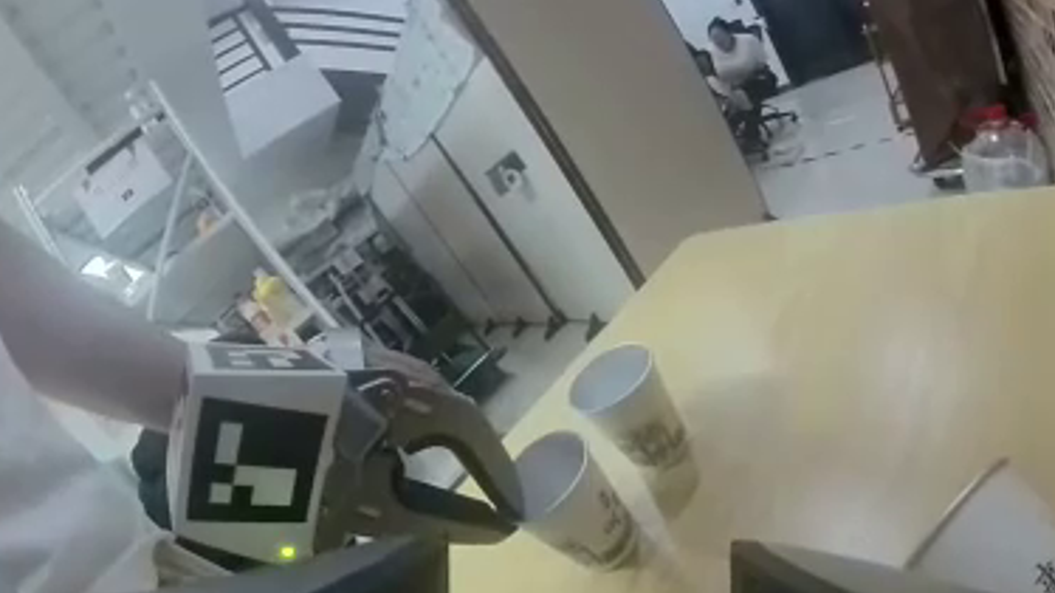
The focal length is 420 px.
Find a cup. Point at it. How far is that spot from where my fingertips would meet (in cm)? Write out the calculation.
Where the fingertips would meet: pixel (561, 528), depth ≈ 10.7 cm
Cup: pixel (579, 518), depth ≈ 25.2 cm
Forward = object depth - fingertip depth = 25.2 - 10.7 = 14.5 cm
Right of the fingertips ≈ 0.2 cm
Down from the fingertips ≈ 6.5 cm
Straight-line distance = sqrt(forward^2 + right^2 + down^2) = sqrt(14.5^2 + 0.2^2 + 6.5^2) = 15.9 cm
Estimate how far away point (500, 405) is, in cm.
232.0
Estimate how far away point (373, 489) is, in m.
0.201
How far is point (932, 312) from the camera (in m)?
0.287
